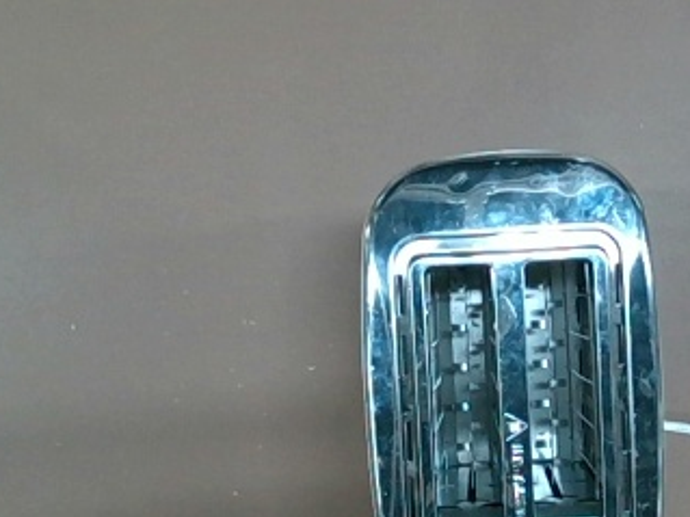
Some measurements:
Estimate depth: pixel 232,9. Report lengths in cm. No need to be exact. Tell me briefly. Pixel 232,9 lies at roughly 65 centimetres from the camera.
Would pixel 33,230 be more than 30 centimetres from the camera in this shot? Yes.
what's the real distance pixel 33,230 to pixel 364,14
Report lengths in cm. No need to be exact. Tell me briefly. A string stretched from pixel 33,230 to pixel 364,14 would measure 30 centimetres.
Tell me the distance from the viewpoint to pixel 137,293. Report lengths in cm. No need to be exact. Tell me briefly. Pixel 137,293 is at a depth of 65 centimetres.
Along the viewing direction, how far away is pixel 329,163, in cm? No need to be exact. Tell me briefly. Pixel 329,163 sits 63 centimetres from the camera.
